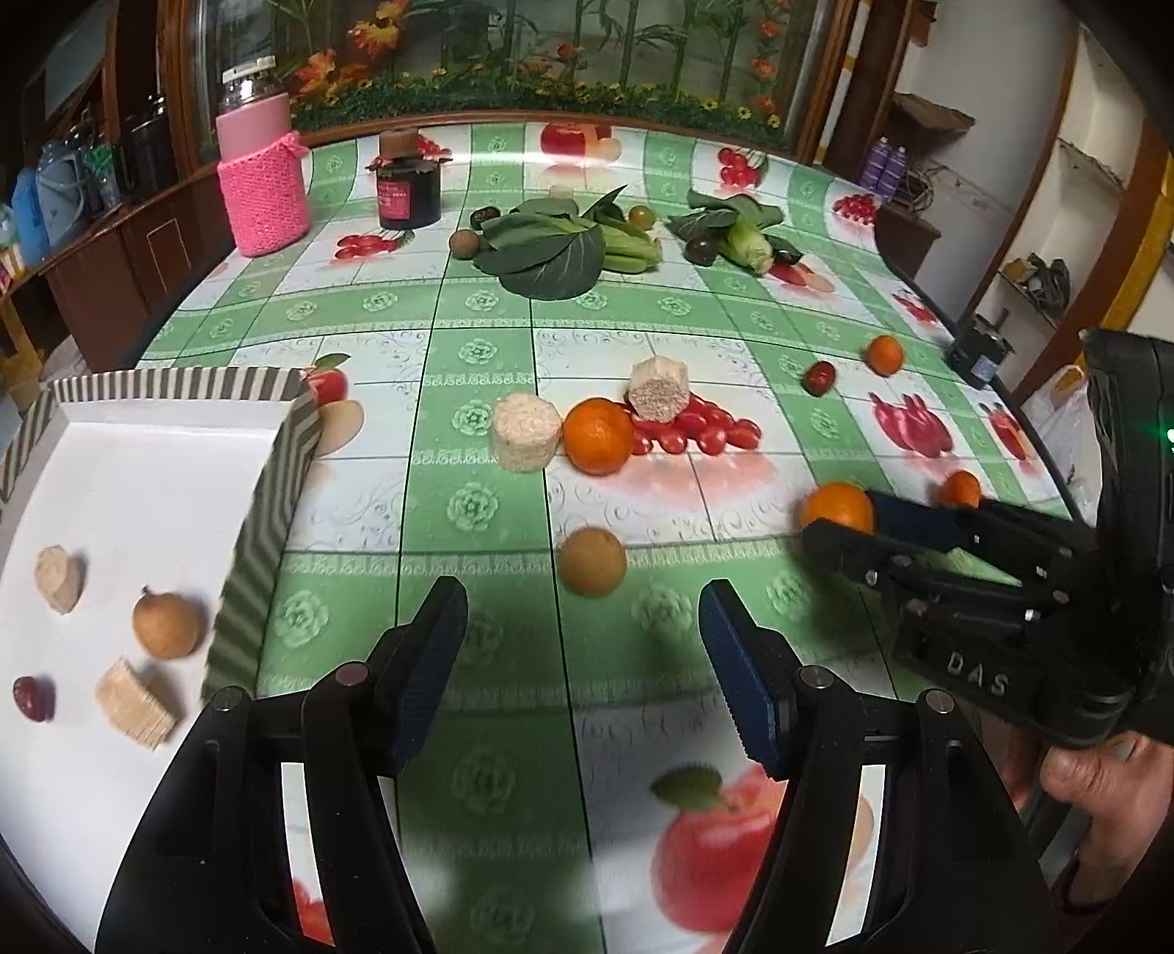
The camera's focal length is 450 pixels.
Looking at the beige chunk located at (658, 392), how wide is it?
My estimate is 28 mm.
